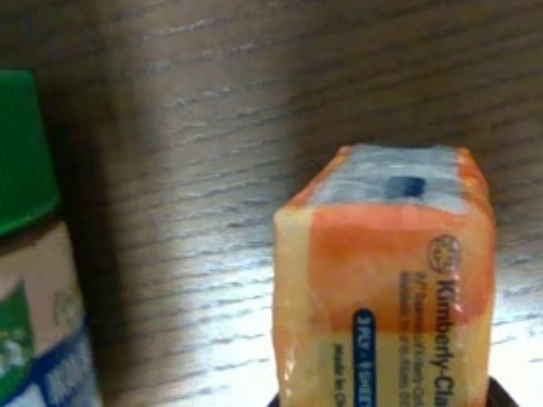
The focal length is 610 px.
What is the distance between the camera and the spot at pixel (x=136, y=173), in cm?
12.6 centimetres.
What is the distance between the camera and the spot at pixel (x=410, y=368), in cm?
6.5 centimetres.
What is the distance between the camera and the spot at pixel (x=244, y=88), in cm?
11.7 centimetres.
What is the distance between the camera and the spot at pixel (x=449, y=151), in cm?
10.6 centimetres.
What is the distance between the camera and the spot at pixel (x=177, y=121), in cm?
12.2 centimetres.
What is the distance between the camera and the spot at pixel (x=170, y=157), in cm?
12.4 centimetres.
